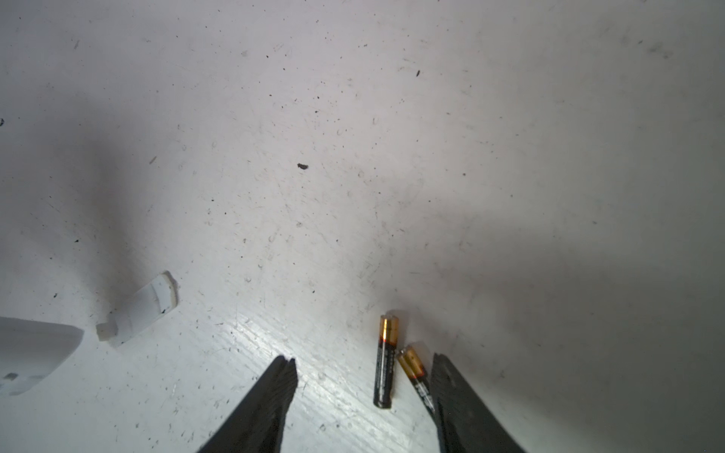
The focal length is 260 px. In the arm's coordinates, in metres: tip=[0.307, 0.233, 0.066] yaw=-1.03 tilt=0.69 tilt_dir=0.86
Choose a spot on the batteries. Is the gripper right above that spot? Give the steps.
Batteries: pixel (384, 365)
Going straight down, the gripper lands at: (379, 338)
Gap right in the image ≈ 0.003 m
Gap up in the image ≈ -0.012 m
Image right, in the arm's axes = (cos(yaw), sin(yaw)) = (cos(-1.03), sin(-1.03)) = (0.515, -0.857)
Image up, in the arm's axes = (-sin(yaw), cos(yaw)) = (0.857, 0.515)
Move = gap right * image right + gap up * image up = 0.003 * (0.515, -0.857) + (-0.012) * (0.857, 0.515) = (-0.009, -0.009) m
Target = tip + move = (0.307, 0.233) + (-0.009, -0.009) = (0.298, 0.224) m
Distance to move = sqrt((-0.009)^2 + (-0.009)^2) = 0.013 m
Lined up (within 0.02 m)? 0.013 < 0.02, so yes
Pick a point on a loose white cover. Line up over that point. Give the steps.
Loose white cover: pixel (141, 310)
Going straight down, the gripper lands at: (379, 338)
Gap right in the image ≈ -0.172 m
Gap up in the image ≈ 0.009 m
Image right, in the arm's axes = (cos(yaw), sin(yaw)) = (cos(-1.03), sin(-1.03)) = (0.515, -0.857)
Image up, in the arm's axes = (-sin(yaw), cos(yaw)) = (0.857, 0.515)
Move = gap right * image right + gap up * image up = -0.172 * (0.515, -0.857) + 0.009 * (0.857, 0.515) = (-0.081, 0.152) m
Target = tip + move = (0.307, 0.233) + (-0.081, 0.152) = (0.226, 0.385) m
Distance to move = sqrt((-0.081)^2 + 0.152^2) = 0.172 m
Lined up before the move (within 0.02 m)? 0.172 >= 0.02, so no
